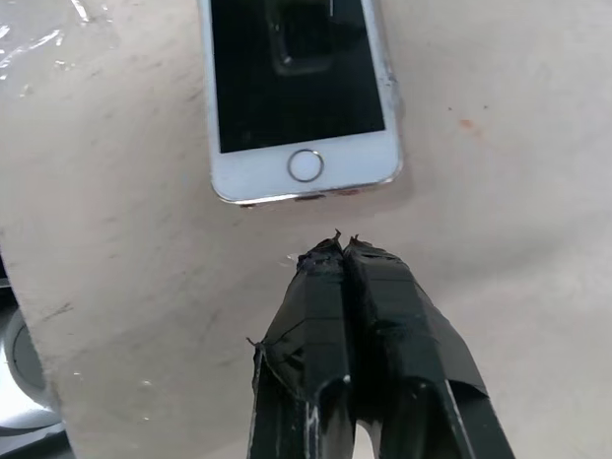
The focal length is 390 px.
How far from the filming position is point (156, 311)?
0.130 m

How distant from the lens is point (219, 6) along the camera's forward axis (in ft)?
0.404

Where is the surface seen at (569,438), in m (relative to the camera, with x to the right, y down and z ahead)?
(0.079, 0.063, 0.116)

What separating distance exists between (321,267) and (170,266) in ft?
0.227

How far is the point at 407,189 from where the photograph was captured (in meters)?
0.127

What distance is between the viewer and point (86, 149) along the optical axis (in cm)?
13.8

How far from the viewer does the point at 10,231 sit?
0.136m

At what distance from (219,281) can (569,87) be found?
13.4 centimetres

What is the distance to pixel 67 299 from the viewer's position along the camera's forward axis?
133 mm

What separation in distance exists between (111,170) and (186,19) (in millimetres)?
62

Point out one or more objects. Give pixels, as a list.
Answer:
- white smartphone [297, 89]

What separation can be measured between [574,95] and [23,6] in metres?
0.203

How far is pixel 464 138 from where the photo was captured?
0.129 m

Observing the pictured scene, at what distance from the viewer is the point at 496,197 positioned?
0.126 m

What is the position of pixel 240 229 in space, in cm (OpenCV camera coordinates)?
(-2.1, 0.0, 12.8)
